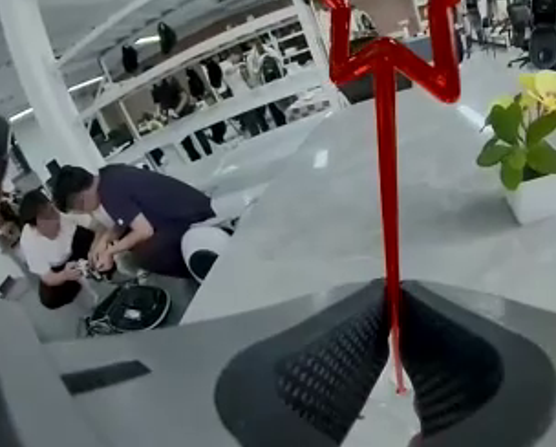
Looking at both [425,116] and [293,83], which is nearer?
[425,116]

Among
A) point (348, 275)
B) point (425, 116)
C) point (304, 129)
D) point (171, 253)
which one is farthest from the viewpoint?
point (304, 129)

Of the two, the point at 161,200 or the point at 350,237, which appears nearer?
the point at 350,237

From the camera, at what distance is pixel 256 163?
2123 millimetres

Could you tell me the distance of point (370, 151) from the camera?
55.4 cm

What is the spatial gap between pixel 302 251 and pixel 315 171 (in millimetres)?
235

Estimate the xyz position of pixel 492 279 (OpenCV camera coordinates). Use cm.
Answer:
(21.2, 7.3, 23.6)

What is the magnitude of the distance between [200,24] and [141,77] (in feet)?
17.686

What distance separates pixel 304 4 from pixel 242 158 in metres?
1.325

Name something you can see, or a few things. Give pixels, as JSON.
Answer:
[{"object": "star stick", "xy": [384, 163]}, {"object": "flowers", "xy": [529, 129]}]

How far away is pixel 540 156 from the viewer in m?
0.198

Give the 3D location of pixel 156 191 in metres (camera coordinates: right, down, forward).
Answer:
(-0.711, -0.158, 1.696)

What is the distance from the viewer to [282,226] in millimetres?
499

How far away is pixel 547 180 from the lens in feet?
0.653

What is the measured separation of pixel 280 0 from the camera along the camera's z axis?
4.774 metres

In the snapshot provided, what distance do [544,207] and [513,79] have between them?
61.9 centimetres

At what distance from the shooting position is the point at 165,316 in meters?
1.819

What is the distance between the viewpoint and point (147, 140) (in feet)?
8.078
